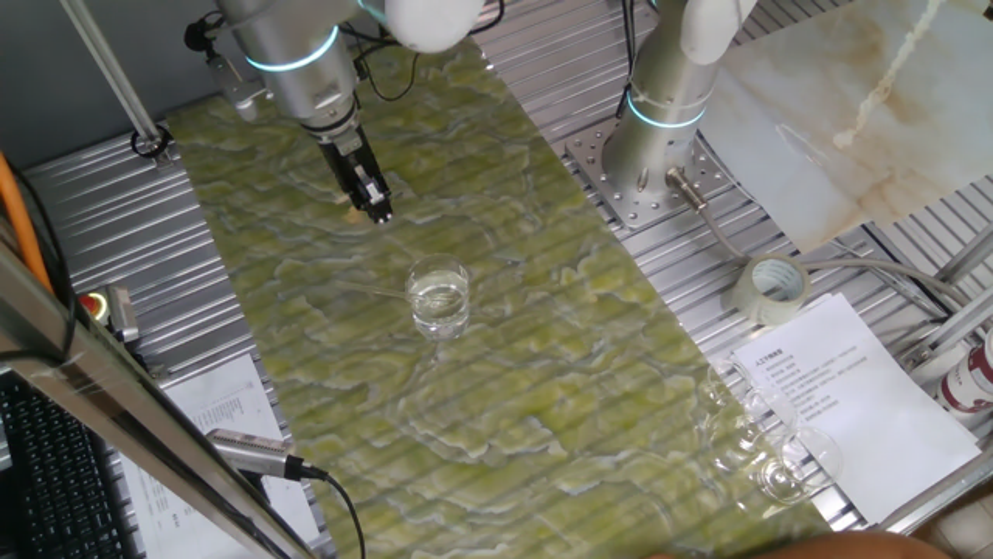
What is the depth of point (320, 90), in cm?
75.1
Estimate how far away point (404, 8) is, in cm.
61.8
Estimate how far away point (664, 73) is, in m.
1.03
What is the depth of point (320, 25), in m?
0.70
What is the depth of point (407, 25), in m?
0.63
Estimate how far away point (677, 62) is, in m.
1.01
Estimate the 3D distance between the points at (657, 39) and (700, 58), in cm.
6.6
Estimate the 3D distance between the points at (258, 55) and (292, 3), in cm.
7.1
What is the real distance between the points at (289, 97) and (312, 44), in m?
0.07
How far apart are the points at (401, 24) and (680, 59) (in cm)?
51.0
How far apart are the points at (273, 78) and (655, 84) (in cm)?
56.9
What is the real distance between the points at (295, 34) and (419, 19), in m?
0.14
